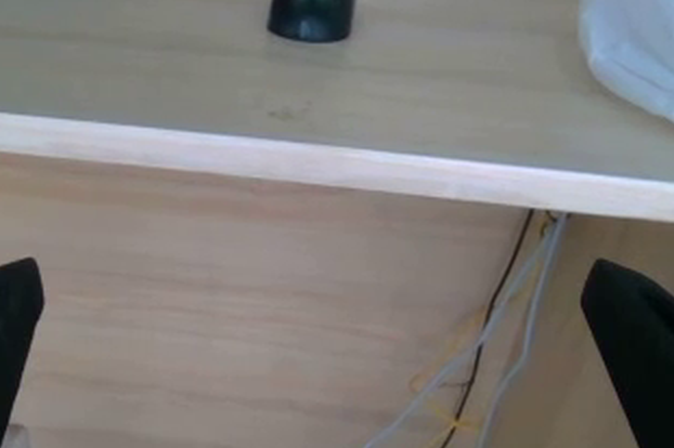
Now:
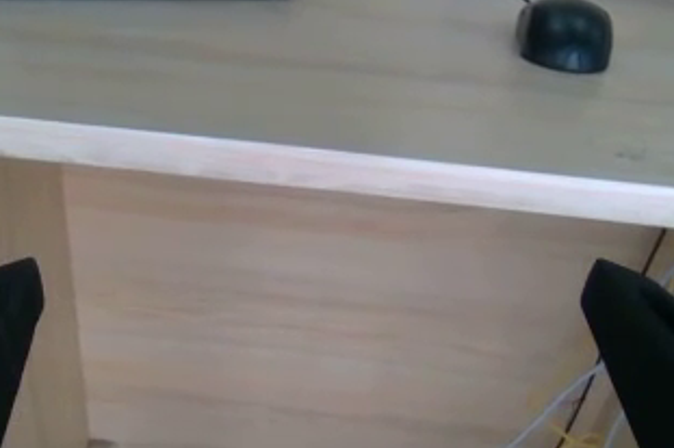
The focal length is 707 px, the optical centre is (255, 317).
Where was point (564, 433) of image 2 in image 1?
[454, 417]
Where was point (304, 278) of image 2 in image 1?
[185, 260]
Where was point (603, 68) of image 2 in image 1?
[343, 38]
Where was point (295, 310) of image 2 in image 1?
[181, 292]
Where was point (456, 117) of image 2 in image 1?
[130, 82]
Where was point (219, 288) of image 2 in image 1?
[104, 271]
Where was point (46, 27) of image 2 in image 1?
out of view
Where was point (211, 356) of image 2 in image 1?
[104, 338]
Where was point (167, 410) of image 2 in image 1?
[68, 392]
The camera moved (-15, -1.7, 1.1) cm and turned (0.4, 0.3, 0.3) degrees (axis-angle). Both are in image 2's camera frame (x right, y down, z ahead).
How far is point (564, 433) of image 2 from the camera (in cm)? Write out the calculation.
Same point in image 1: (454, 417)
Lens distortion: small
Corrected for the turn = (454, 417) rotated by (-0.4, -0.3, -0.3) degrees = (451, 421)
Shift in x = 451 − 564 = -113 px
Pixels from centre = 451 − 255 = 196 px
Depth = (focal length × move right − pixels from centre × move ahead) / shift = (707 × (-15) − 196 × 1.1) / (-113) = (-10605 − 215.6) / (-113) = -10820.6 / (-113) = 95.8 cm
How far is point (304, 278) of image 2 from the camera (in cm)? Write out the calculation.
Same point in image 1: (185, 260)
Lens distortion: small
Corrected for the turn = (185, 260) rotated by (-0.4, -0.3, -0.3) degrees = (181, 265)
Shift in x = 181 − 304 = -123 px
Pixels from centre = 181 − 255 = -74 px
Depth = (focal length × move right − pixels from centre × move ahead) / shift = (707 × (-15) − (-74) × 1.1) / (-123) = (-10605 − (-81.4)) / (-123) = -10523.6 / (-123) = 85.6 cm
